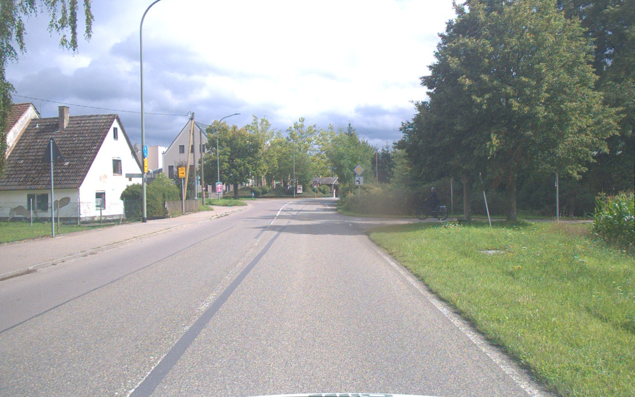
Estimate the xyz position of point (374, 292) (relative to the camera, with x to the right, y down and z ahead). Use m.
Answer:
(0.82, 1.46, 8.43)

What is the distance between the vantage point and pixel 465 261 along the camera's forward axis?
1164cm

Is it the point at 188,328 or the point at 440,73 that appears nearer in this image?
the point at 188,328

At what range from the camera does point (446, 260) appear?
38.1 feet

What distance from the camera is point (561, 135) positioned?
20235 mm

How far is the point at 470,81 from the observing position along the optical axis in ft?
65.4

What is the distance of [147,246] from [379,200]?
23.9 m

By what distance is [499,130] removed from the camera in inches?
782

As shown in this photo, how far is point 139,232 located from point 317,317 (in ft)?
45.7

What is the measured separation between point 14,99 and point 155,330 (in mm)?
10998

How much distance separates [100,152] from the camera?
3797cm

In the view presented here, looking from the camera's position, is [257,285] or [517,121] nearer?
[257,285]

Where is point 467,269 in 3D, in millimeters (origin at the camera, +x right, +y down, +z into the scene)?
(2769, 1345, 10216)

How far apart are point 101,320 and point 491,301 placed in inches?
199

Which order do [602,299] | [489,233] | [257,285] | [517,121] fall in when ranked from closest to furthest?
[602,299], [257,285], [489,233], [517,121]

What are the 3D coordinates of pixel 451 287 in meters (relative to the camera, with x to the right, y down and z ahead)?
(2.01, 1.37, 8.31)

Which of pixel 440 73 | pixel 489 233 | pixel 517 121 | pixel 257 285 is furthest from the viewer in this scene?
pixel 440 73

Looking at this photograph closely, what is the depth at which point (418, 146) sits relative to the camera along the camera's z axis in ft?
76.8

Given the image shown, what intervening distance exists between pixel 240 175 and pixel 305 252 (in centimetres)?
6618

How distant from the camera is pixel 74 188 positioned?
35.6m

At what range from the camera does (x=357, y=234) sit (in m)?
20.1

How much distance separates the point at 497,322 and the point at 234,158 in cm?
7495

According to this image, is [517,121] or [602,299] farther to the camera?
[517,121]
